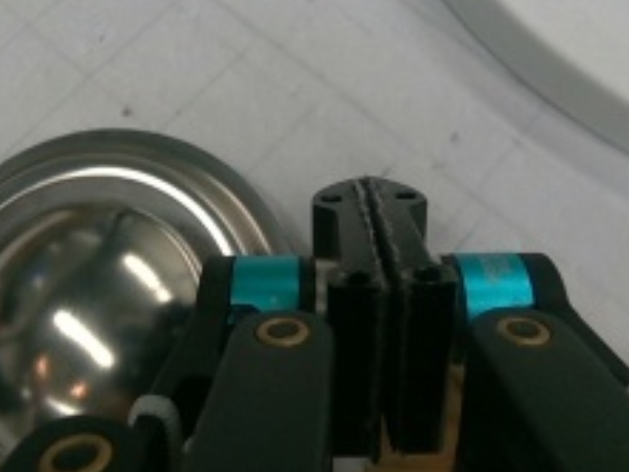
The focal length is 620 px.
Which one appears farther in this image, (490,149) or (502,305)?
(490,149)

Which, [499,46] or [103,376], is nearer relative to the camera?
[103,376]

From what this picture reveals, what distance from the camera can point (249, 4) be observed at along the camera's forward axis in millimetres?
129

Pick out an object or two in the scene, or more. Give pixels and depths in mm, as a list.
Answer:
- dish (49, 328): 89 mm

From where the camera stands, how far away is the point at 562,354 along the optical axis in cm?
6.6

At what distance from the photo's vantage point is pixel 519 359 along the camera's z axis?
6.6 centimetres

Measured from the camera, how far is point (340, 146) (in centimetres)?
12.0

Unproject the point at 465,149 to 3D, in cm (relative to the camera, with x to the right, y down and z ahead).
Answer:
(2.9, -1.7, 12.0)

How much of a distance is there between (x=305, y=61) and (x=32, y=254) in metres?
0.065

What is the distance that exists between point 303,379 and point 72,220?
50 millimetres

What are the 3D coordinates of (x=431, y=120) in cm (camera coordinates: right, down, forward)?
(2.3, -2.3, 12.2)

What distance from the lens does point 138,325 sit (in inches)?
3.50

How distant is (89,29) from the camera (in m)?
0.128

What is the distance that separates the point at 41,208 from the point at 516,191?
0.275 feet

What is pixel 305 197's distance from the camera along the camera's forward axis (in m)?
0.117

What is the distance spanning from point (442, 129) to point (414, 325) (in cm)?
5.8

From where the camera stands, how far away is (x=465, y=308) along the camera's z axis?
3.12 inches
